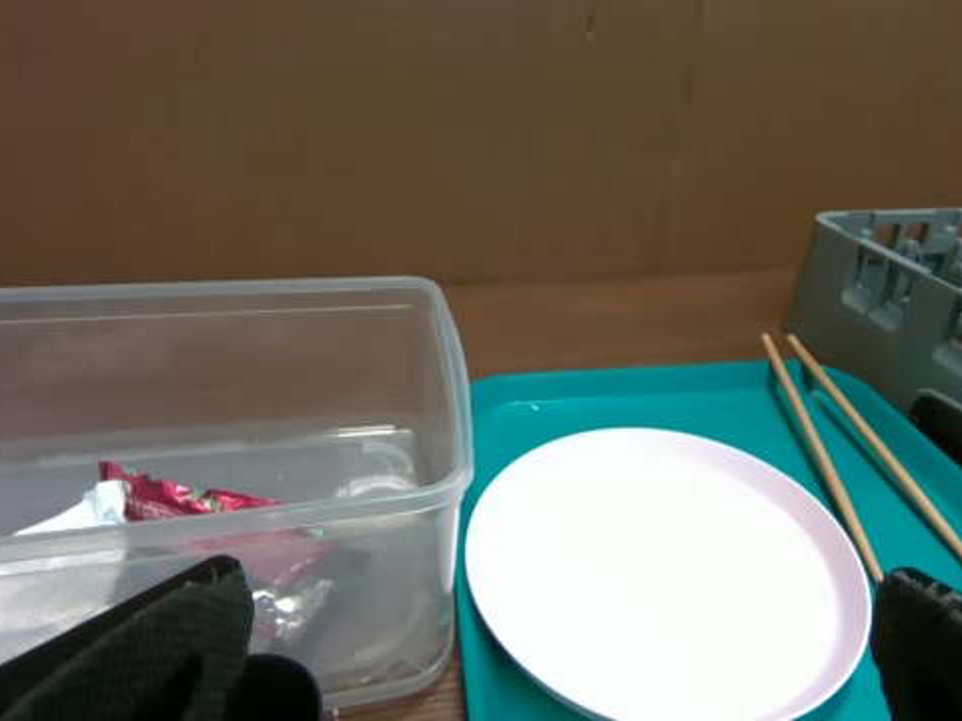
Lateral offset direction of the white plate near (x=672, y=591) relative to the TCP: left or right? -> right
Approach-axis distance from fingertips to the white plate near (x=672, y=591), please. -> roughly 15.7 cm
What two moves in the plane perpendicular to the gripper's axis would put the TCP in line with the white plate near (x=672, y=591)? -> 5.1 cm to the right; 16.0 cm down
